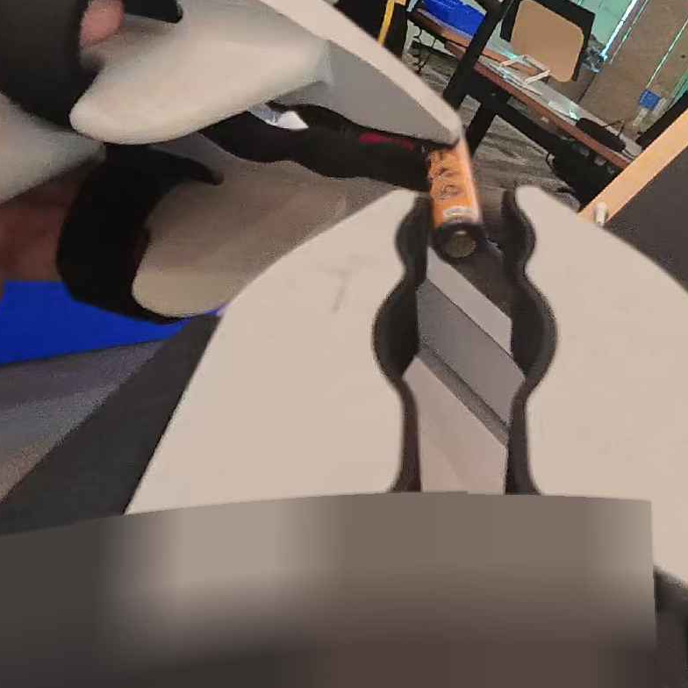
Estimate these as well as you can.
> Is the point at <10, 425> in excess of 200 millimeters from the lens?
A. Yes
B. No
A
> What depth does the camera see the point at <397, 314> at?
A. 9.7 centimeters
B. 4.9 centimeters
A
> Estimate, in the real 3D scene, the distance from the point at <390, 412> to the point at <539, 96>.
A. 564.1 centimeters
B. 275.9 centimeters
B
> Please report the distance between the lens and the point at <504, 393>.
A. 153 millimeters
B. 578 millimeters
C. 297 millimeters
B
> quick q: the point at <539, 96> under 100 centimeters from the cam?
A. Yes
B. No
B
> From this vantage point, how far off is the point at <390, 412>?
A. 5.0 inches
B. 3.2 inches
B
